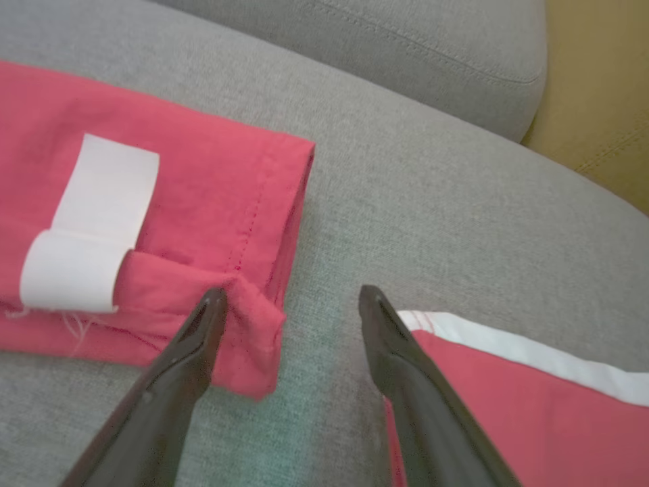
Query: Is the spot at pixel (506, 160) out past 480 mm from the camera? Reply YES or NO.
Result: NO.
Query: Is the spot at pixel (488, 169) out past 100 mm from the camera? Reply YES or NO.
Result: YES.
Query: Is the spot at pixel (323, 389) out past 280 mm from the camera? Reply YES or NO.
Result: NO.
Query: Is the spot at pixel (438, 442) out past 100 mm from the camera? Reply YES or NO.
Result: NO.
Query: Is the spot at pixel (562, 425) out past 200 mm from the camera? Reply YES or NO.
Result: NO.
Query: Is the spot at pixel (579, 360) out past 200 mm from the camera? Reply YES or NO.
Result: NO.
